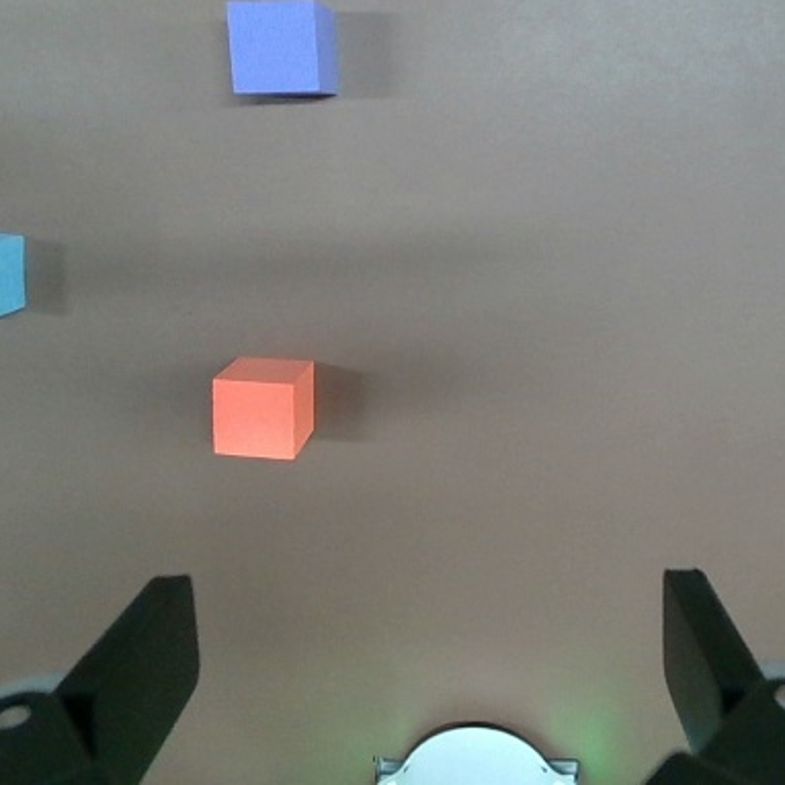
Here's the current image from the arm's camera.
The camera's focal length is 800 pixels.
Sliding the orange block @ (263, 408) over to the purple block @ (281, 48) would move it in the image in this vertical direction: up.
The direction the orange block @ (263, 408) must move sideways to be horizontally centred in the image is right.
